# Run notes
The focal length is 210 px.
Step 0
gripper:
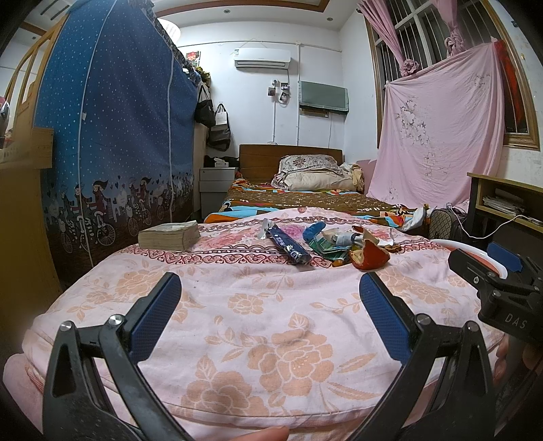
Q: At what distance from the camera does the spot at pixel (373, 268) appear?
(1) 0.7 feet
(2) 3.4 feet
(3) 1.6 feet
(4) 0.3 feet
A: 1
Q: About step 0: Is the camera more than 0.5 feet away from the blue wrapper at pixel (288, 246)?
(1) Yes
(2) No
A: 1
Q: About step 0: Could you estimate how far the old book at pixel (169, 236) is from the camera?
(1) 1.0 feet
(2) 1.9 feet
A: 1
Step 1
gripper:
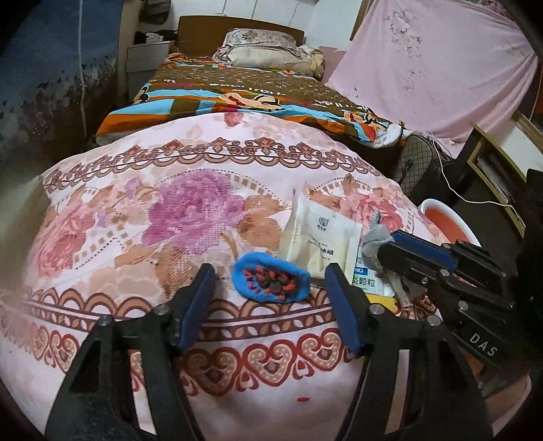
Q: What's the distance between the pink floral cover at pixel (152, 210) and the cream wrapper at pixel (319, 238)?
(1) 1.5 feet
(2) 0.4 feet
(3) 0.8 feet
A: 2
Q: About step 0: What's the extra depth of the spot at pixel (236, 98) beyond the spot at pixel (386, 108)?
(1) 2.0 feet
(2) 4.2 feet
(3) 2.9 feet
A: 3
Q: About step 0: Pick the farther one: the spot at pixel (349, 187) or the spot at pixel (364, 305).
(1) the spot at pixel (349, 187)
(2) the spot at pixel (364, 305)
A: 1
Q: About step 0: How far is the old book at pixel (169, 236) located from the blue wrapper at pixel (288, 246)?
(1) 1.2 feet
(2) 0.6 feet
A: 2
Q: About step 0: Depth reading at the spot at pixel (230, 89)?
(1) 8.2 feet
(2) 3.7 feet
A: 1
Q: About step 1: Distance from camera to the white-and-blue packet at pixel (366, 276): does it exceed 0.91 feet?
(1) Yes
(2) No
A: 2
